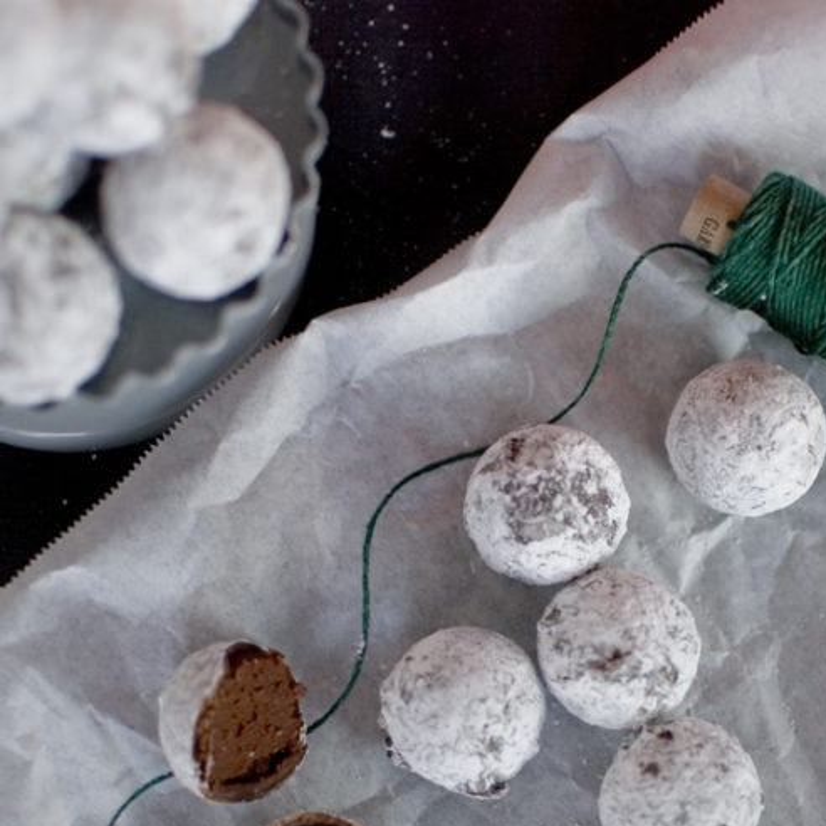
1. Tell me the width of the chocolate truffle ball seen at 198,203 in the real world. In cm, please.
2.8cm
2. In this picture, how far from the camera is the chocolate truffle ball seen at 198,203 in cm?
24.7cm
